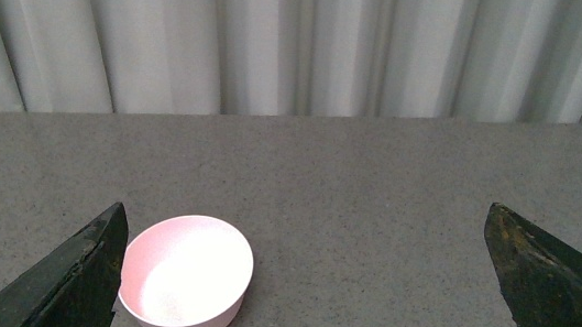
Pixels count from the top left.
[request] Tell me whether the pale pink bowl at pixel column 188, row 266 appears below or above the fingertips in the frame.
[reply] below
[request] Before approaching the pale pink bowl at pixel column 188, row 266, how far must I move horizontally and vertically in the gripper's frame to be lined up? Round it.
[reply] 8 centimetres to the left / 29 centimetres down
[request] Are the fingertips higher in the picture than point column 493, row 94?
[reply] no
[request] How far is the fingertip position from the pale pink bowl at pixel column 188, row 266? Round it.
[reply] 38 centimetres
